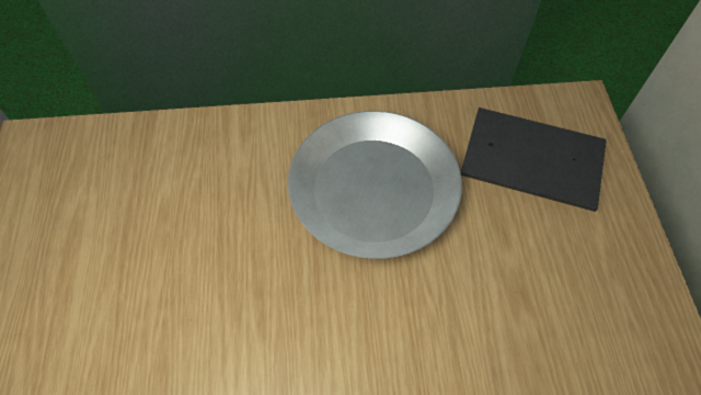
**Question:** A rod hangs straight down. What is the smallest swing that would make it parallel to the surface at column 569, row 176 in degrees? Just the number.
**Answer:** 90

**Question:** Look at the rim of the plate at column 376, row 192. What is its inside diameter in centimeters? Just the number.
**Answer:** 25.2

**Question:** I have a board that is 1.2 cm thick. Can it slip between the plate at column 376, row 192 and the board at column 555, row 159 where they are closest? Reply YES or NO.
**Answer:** YES.

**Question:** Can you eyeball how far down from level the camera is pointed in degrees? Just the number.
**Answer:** 60

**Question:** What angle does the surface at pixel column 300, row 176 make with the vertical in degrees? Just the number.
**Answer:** 52

